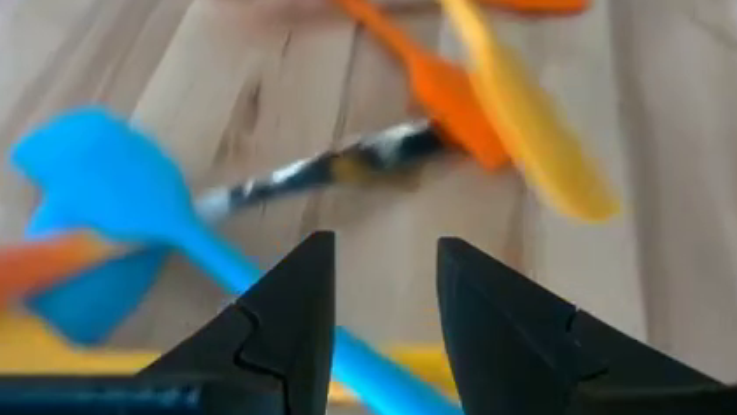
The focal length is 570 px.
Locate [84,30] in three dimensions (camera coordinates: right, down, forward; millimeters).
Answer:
(-145, -90, 275)

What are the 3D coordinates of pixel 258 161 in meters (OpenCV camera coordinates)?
(-0.048, -0.020, 0.241)

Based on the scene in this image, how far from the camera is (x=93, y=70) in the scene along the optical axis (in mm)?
261

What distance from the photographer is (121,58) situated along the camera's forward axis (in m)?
0.266

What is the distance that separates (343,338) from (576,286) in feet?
0.314

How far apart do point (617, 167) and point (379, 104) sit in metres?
0.109

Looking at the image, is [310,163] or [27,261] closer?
[27,261]

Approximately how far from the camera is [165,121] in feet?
0.814

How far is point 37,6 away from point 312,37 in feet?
0.485

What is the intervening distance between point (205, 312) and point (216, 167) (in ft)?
0.213

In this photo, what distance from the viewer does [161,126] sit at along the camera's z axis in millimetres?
246

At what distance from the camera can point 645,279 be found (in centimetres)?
22.6

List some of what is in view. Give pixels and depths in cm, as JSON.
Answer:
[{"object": "small knife", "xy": [314, 168], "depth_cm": 22.7}, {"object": "blue spatula", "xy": [119, 191], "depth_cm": 19.4}]

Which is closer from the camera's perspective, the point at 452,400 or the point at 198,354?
the point at 198,354

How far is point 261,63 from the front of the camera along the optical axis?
27.1cm

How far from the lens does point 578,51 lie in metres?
0.292

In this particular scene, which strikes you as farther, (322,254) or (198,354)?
(322,254)

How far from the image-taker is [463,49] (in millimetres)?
287
